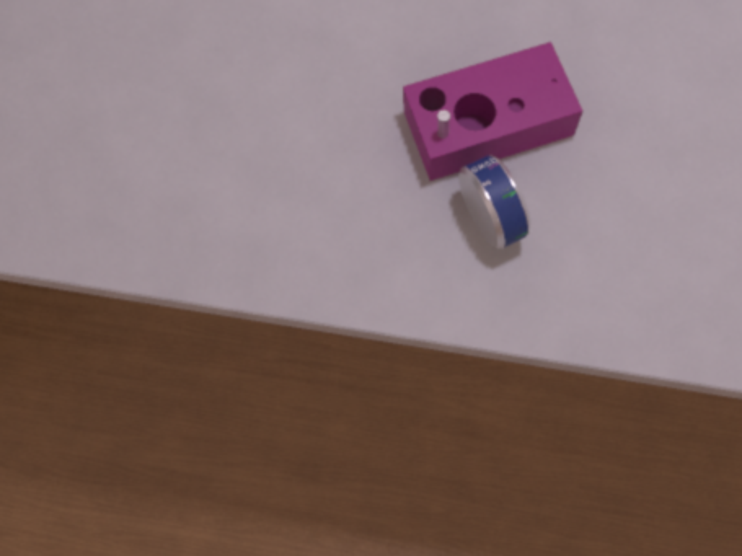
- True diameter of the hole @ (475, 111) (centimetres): 4.1
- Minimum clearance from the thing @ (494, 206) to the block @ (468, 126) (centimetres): 1.3
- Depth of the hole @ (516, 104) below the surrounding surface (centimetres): 1.1
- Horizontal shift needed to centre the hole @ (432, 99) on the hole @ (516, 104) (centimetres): 8.1
